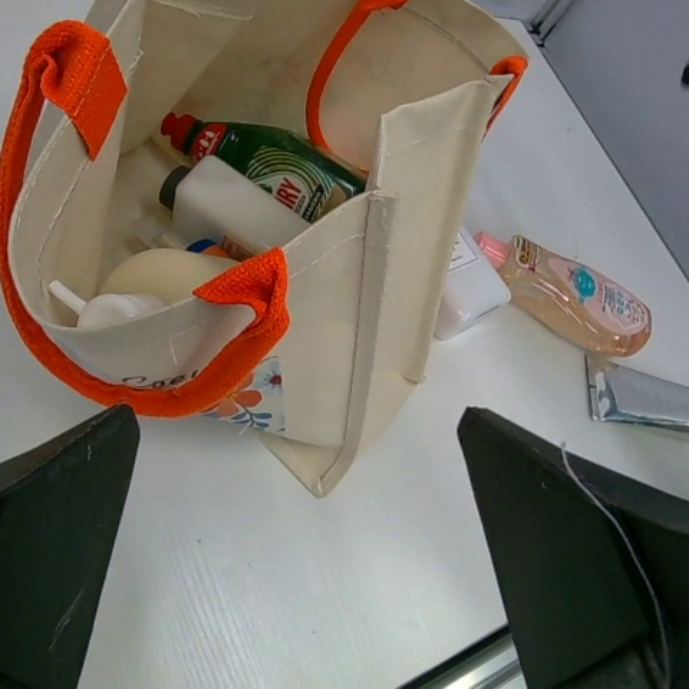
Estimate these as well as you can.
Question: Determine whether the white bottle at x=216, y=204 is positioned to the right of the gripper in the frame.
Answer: no

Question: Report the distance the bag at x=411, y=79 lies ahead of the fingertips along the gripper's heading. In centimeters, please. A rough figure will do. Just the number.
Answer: 34

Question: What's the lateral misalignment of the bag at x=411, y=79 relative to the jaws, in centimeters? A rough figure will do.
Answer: right by 7

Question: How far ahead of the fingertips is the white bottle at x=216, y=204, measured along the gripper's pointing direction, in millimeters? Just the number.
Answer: 260

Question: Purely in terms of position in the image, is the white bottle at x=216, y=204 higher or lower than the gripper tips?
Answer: higher

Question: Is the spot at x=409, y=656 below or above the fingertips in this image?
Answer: below

